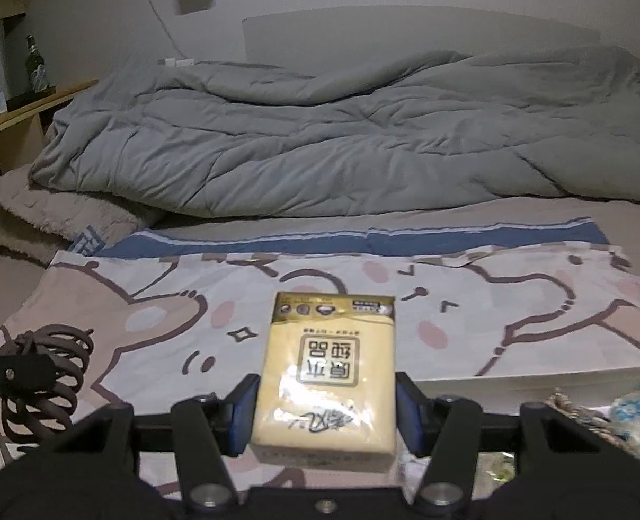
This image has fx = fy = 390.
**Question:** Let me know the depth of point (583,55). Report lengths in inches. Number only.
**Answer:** 31.8

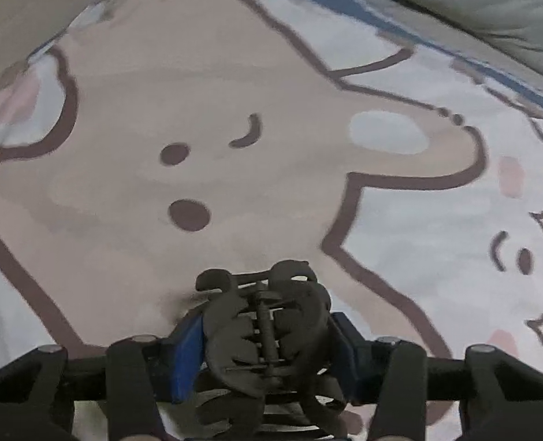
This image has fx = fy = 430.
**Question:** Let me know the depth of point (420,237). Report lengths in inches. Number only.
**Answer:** 10.7

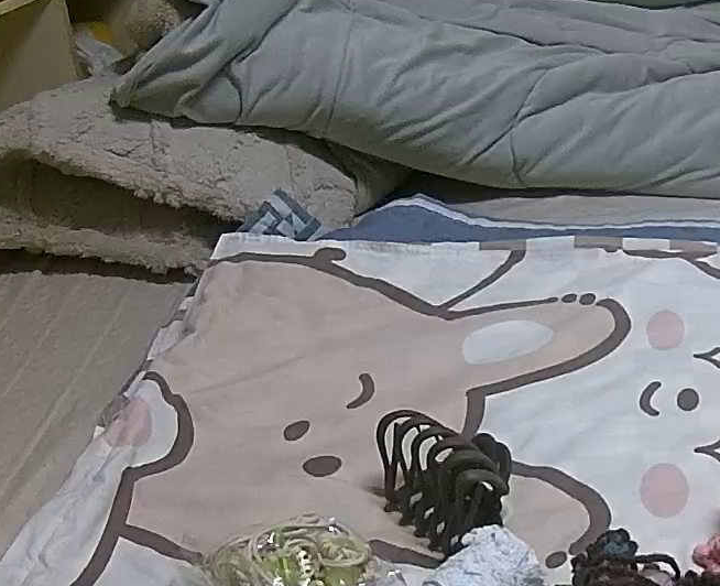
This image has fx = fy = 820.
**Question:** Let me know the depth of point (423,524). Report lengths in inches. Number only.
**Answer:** 17.4

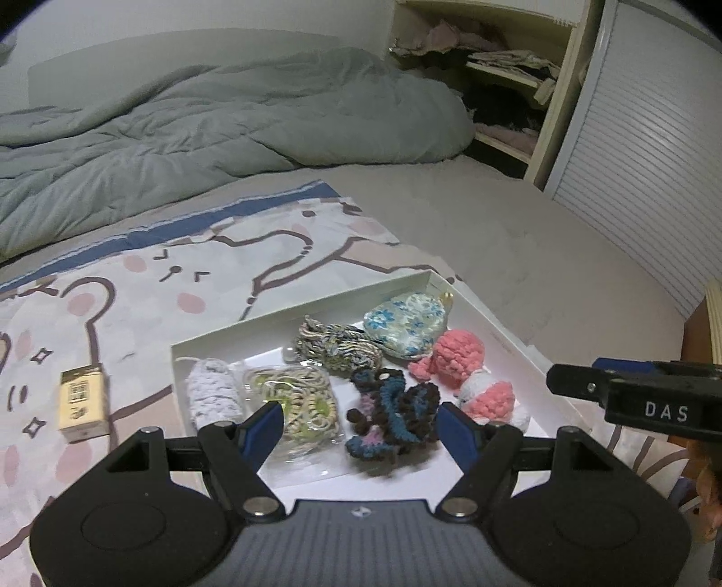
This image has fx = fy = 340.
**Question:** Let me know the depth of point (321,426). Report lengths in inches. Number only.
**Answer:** 10.5

